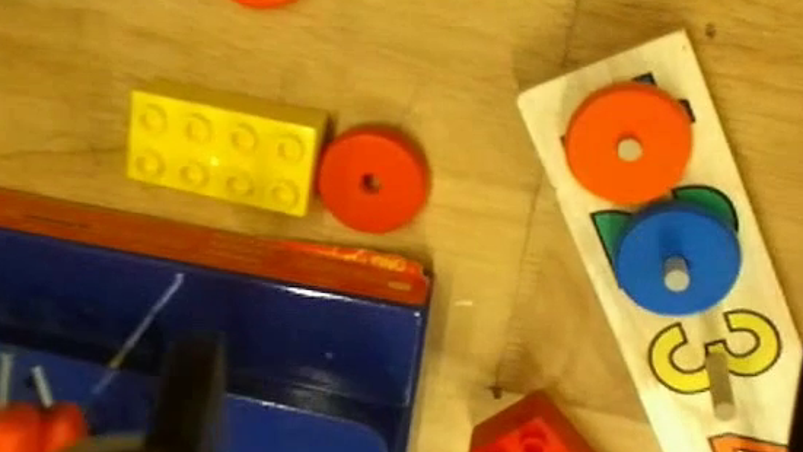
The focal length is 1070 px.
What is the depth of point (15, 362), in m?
0.34
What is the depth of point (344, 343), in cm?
35.8
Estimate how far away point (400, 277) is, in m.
0.36
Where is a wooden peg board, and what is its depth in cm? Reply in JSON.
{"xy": [707, 445], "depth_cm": 36.7}
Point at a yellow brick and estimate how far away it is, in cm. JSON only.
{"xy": [228, 146], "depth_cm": 35.5}
